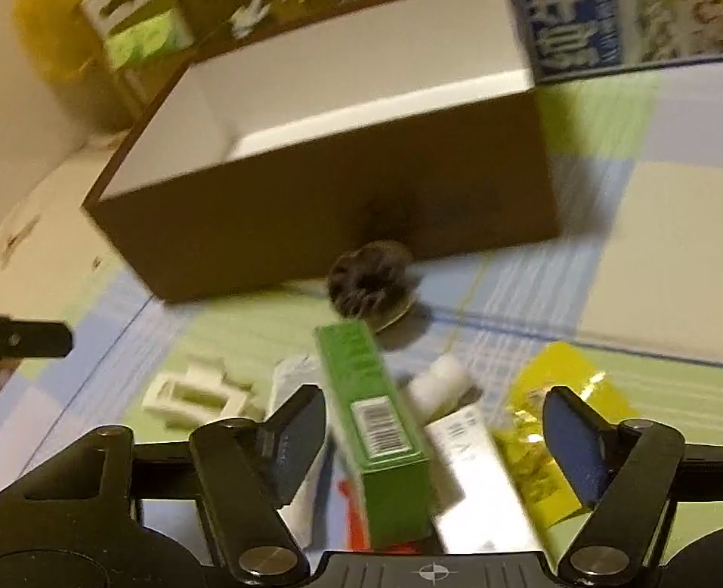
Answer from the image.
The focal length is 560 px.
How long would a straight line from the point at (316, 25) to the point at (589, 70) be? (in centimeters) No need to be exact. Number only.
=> 27
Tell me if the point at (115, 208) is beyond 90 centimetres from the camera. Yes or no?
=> no
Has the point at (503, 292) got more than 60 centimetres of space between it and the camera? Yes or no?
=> no
